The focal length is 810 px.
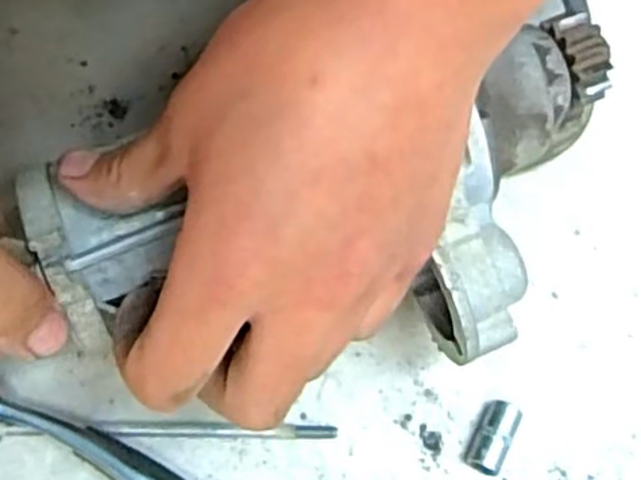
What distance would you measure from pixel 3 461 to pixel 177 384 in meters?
0.118

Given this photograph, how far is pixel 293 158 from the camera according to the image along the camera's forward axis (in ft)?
0.621

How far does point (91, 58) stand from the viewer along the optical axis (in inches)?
14.13

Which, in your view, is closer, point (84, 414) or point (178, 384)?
point (178, 384)

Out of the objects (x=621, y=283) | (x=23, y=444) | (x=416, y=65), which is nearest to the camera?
(x=416, y=65)

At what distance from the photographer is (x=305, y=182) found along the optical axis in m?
0.189

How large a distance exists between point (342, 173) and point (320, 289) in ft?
0.099

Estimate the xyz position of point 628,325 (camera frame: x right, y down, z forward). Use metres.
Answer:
(0.121, 0.034, 0.329)

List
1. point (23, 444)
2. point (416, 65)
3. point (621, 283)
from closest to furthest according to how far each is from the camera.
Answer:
point (416, 65) < point (23, 444) < point (621, 283)

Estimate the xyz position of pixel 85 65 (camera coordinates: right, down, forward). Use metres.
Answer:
(-0.106, -0.079, 0.357)

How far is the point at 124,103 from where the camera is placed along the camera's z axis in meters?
0.351

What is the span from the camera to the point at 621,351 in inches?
12.75

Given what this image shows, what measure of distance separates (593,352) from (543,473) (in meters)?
0.053

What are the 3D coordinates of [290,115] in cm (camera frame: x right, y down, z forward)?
(-0.7, -2.9, 18.9)

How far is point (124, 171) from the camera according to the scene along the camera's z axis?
0.232 m

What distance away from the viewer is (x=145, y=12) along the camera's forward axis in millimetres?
371

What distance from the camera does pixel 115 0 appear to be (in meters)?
0.374

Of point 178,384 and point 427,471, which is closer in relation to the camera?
point 178,384

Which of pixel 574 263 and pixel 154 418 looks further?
pixel 574 263

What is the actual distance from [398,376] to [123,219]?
0.405 ft

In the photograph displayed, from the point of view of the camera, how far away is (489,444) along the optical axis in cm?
29.1

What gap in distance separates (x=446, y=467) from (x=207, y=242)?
0.152 m
